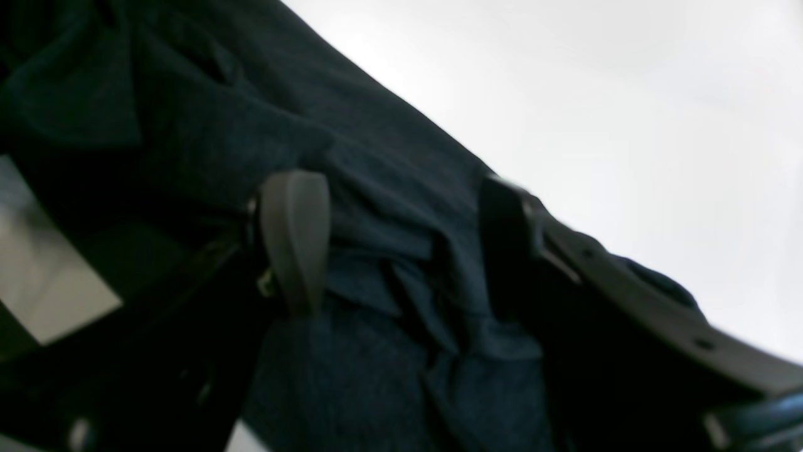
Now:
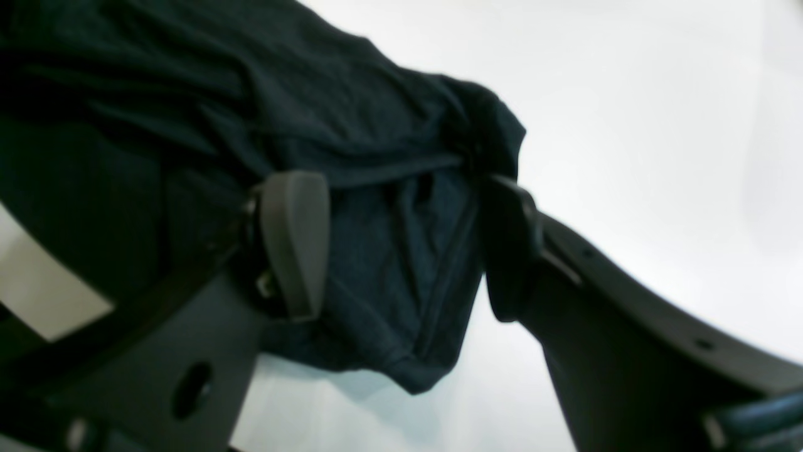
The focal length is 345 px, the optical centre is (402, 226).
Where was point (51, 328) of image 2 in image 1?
hidden
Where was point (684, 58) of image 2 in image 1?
[728, 142]
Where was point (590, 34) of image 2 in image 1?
[634, 112]
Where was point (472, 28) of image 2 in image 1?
[518, 98]
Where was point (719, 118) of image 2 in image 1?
[760, 207]
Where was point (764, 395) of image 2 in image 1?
on the gripper
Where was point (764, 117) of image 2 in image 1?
out of view
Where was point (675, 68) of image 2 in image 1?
[718, 151]
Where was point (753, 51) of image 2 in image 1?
[799, 139]
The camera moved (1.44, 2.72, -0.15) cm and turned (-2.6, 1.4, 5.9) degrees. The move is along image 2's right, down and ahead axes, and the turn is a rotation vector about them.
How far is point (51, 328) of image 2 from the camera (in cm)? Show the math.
Same point in image 1: hidden, so can't triangulate
Depth by eye ≈ 15.0 cm
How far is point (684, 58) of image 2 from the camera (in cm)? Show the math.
Same point in image 1: (728, 142)
Lens distortion: small
Without the rotation = (728, 142) rotated by (2.6, -1.4, -5.9) degrees = (706, 95)
Disparity in y = 95 - 58 = 37 px
Pixels from centre = 95 - 226 = -131 px
Depth = (focal length * move down - pixels from centre * move ahead) / disparity = (345 * 2.72 - (-131) * (-0.15)) / 37 = (938.4 - 19.65) / 37 = 918.75 / 37 = 24.8 cm
